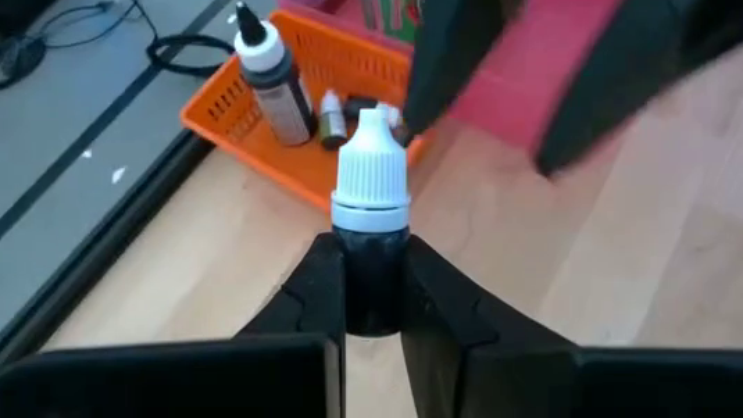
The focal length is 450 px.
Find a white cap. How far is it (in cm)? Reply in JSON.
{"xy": [371, 218], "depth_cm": 9.2}
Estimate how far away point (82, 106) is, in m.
1.652
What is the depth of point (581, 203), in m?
0.277
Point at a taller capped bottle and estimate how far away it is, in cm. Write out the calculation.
Pixel: (271, 82)
Edges: (247, 84), (292, 63)
Size in pixels = √((292 - 247)² + (84 - 63)²) = 50 px
Physical size ≈ 3.1 cm
Depth = focal length · physical size / size in pixels = 450 · 3.1 / 50 = 27.9 cm
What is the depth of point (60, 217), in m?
1.432
